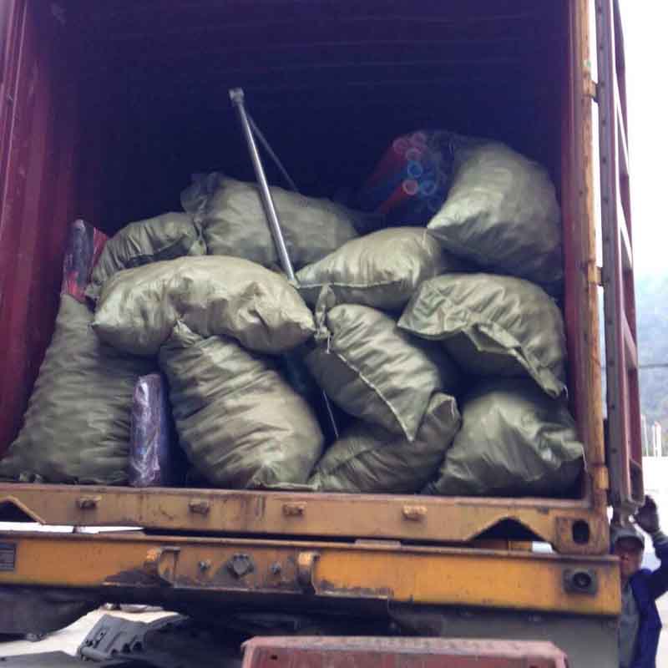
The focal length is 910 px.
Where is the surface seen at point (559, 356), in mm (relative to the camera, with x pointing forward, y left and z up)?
(2654, -658, -64)

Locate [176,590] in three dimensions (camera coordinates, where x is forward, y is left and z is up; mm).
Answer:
(2430, 420, -684)

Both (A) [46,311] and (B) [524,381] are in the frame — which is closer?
(B) [524,381]

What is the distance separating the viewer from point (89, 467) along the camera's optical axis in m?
2.79

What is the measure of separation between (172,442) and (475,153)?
144 centimetres

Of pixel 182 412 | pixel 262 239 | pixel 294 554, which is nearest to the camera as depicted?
pixel 294 554

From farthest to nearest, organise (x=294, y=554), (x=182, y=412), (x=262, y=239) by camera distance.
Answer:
(x=262, y=239)
(x=182, y=412)
(x=294, y=554)

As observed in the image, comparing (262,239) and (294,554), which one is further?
(262,239)

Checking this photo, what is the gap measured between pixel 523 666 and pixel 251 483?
97cm

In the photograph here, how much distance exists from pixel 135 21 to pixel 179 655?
2376 millimetres

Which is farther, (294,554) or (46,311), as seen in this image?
(46,311)

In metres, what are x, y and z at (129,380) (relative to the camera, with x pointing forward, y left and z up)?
(2.93, 0.66, -0.15)

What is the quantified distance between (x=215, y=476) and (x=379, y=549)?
610mm

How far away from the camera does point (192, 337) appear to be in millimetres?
2746

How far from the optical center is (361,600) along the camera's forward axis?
229 cm

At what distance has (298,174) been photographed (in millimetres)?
4195

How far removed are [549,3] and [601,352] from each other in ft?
4.90

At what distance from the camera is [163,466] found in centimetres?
280

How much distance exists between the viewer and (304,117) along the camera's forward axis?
4.05 meters

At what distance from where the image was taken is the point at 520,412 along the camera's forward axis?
2555 millimetres

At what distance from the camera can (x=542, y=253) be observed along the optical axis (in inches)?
113

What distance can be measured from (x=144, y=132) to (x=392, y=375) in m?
1.93

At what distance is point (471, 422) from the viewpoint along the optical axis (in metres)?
2.59
